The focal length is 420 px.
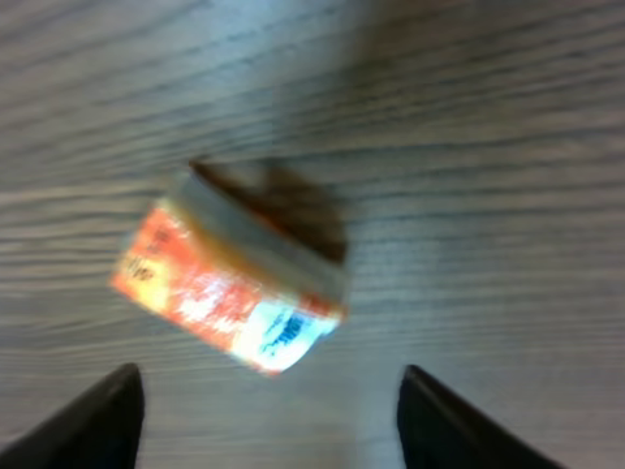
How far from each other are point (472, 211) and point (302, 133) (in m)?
0.07

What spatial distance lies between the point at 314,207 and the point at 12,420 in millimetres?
261

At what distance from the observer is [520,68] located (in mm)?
128

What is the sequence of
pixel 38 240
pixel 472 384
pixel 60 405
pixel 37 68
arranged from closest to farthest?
1. pixel 37 68
2. pixel 38 240
3. pixel 472 384
4. pixel 60 405

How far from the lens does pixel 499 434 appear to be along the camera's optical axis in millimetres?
66

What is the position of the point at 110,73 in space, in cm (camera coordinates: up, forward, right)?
(5.4, 13.4, -6.8)

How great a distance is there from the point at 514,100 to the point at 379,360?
12.1cm

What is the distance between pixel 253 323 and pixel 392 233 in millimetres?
61

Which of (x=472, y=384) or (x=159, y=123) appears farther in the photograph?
(x=472, y=384)

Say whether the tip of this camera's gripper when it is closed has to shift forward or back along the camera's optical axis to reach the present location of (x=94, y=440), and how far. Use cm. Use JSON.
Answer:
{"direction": "back", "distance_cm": 2.8}

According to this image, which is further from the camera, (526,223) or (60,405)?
(60,405)

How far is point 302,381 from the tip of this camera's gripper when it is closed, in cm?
12.3

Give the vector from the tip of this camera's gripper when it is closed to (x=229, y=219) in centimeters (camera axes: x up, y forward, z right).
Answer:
(4.0, 5.2, -1.9)

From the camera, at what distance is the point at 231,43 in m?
0.13

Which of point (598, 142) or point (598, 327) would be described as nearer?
point (598, 142)

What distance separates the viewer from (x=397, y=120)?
0.14 metres

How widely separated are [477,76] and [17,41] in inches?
5.80

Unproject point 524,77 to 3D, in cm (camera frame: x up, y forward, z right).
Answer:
(4.6, 12.9, 6.1)

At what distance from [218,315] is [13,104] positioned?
4.20 inches

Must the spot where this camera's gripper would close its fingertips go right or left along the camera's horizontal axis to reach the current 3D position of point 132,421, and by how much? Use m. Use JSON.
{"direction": "left", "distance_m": 0.027}

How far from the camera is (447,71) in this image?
5.09 inches

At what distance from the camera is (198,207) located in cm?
14.0

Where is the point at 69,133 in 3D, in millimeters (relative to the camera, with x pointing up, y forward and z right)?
(37, 147, -90)

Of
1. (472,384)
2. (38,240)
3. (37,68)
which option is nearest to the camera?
(37,68)

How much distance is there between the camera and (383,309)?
0.594 feet

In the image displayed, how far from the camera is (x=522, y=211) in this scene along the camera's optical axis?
153 mm

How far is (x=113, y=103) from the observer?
0.459ft
